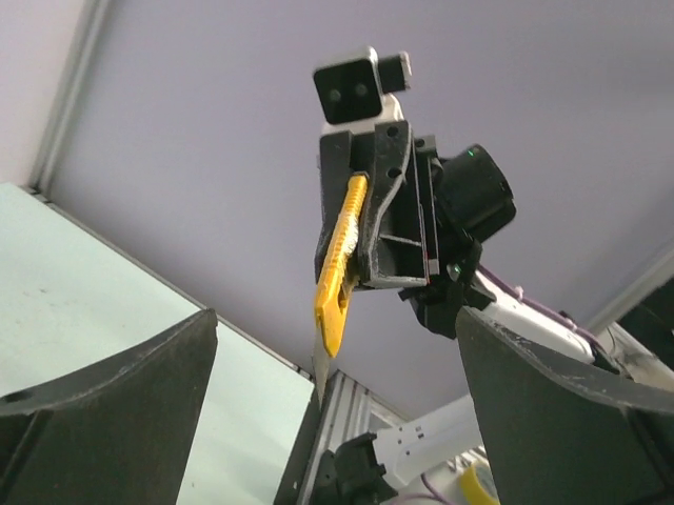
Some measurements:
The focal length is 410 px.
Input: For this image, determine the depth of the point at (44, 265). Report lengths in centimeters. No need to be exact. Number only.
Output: 67
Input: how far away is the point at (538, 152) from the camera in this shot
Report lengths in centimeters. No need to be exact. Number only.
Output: 69
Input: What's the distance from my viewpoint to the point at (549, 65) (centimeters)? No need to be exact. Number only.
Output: 64
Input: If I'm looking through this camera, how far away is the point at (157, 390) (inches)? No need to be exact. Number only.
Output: 4
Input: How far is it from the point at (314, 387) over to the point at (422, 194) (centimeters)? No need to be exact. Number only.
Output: 64
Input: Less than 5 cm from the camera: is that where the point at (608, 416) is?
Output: Nope
